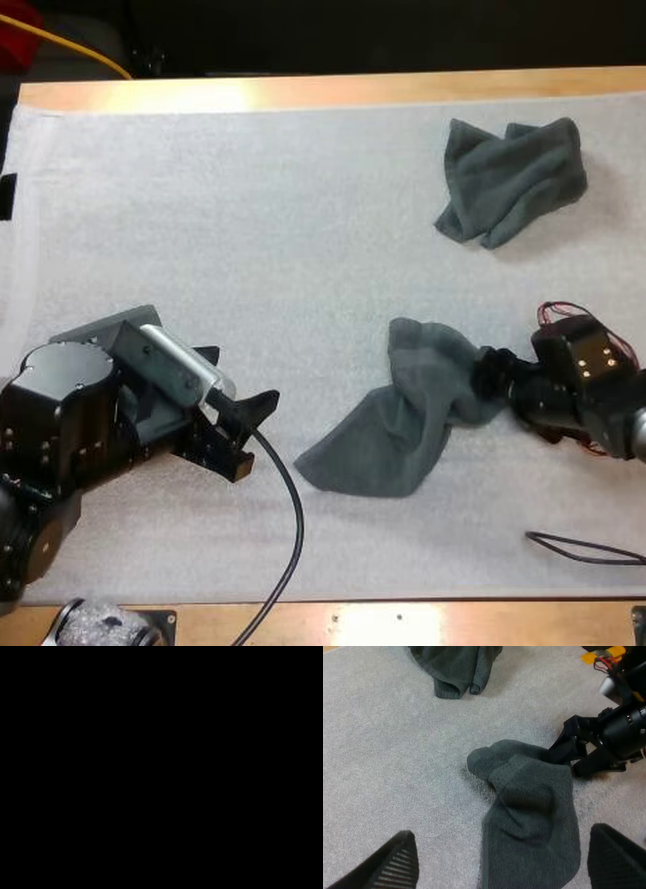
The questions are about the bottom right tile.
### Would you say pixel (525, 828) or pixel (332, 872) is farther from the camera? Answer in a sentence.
Pixel (525, 828) is further away.

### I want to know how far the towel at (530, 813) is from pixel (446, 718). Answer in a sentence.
I'd say 21.1 centimetres.

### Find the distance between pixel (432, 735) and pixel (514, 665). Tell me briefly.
approx 23.6 centimetres

